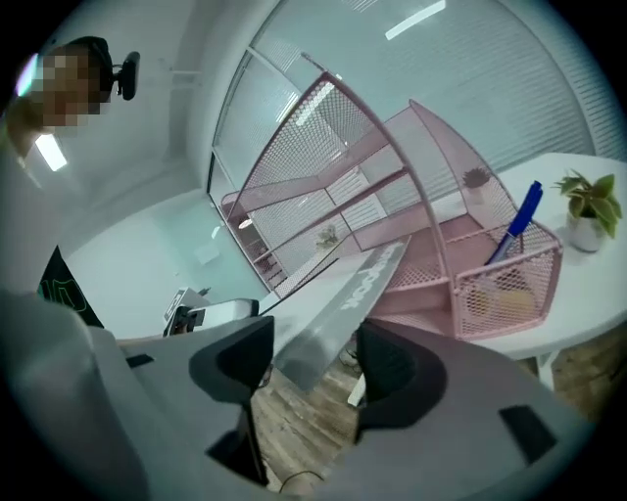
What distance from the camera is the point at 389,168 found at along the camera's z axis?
55.3cm

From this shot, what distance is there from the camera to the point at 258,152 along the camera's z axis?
0.954 m

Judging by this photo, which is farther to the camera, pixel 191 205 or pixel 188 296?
pixel 191 205

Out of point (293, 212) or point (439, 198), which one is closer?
point (439, 198)

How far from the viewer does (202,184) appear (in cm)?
178.2

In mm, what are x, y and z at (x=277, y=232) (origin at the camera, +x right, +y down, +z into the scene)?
(-319, -135, 1260)

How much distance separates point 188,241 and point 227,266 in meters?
0.636

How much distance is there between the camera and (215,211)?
6.229 feet

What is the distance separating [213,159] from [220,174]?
0.721 feet

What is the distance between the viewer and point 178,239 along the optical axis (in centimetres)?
153.6

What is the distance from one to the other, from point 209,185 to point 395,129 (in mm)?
2343

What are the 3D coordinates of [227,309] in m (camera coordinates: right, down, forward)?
(-0.083, 0.060, 0.125)

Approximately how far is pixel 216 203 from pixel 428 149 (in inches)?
98.00

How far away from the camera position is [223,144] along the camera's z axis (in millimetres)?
1163

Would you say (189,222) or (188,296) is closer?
(188,296)

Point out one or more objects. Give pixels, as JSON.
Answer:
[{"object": "blue pen", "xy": [523, 220]}]

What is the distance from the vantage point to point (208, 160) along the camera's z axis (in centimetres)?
139.6

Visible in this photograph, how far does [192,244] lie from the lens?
162.0cm
